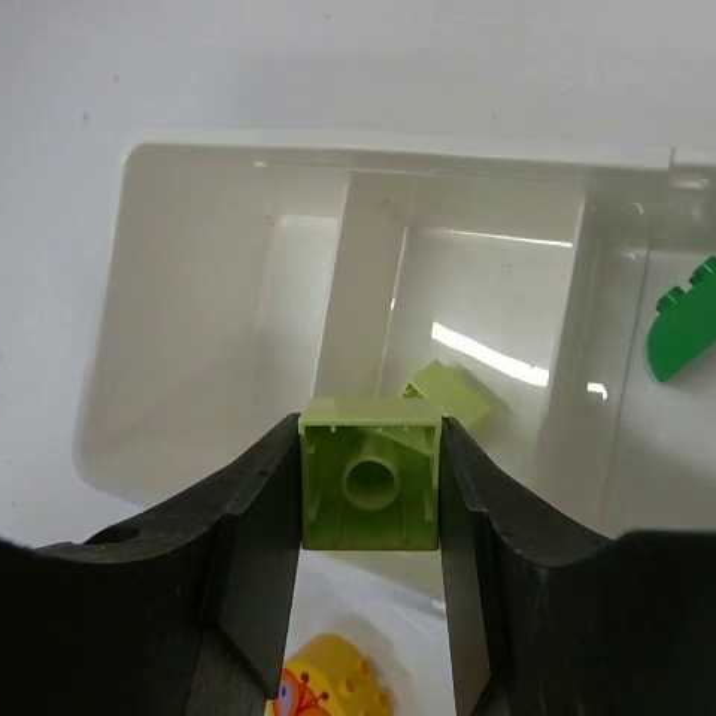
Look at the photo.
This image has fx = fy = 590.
Q1. How far is the lime-green brick seen at (x=370, y=448) from where the fingertips are in millimetres? No need to be exact. Leave out the unit.
A1. 21

